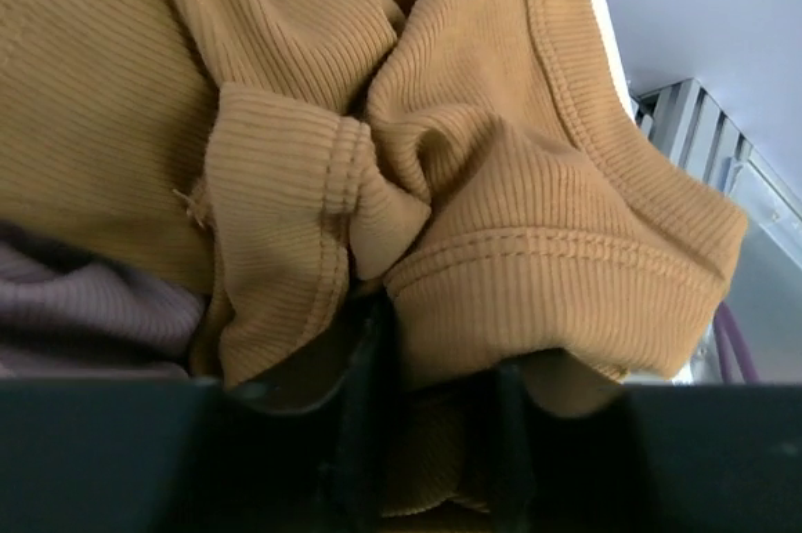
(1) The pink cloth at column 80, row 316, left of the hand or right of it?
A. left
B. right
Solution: A
